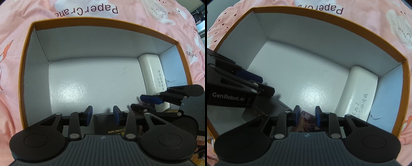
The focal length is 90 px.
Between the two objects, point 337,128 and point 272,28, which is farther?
point 272,28

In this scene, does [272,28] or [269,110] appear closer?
[269,110]

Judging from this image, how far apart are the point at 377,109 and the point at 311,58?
0.167 m

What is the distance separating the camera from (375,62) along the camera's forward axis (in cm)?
13.2

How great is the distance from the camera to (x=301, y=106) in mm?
184

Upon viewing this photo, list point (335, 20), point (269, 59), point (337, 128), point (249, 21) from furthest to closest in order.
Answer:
1. point (269, 59)
2. point (249, 21)
3. point (335, 20)
4. point (337, 128)

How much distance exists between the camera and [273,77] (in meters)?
0.203

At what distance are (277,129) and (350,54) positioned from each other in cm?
16.0

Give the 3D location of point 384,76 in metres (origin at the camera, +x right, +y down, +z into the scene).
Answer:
(0.146, -0.019, 0.138)

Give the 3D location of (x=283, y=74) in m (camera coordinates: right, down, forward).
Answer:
(-0.053, -0.026, 0.204)

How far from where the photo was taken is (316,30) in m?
0.139

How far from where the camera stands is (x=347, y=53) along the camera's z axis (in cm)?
15.5

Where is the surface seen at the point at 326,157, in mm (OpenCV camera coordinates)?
(9, 36, 37)

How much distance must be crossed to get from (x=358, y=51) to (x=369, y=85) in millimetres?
67

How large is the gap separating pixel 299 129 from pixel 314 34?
0.164 m

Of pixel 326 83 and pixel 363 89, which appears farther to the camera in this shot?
pixel 326 83

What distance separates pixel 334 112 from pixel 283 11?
0.676ft

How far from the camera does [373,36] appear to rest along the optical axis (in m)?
0.094

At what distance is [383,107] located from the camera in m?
0.113

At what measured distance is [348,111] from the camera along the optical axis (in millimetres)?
149

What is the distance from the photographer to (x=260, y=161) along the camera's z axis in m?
0.032

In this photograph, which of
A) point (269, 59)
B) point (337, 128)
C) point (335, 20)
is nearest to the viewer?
point (337, 128)

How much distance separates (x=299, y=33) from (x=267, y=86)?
11.5 cm
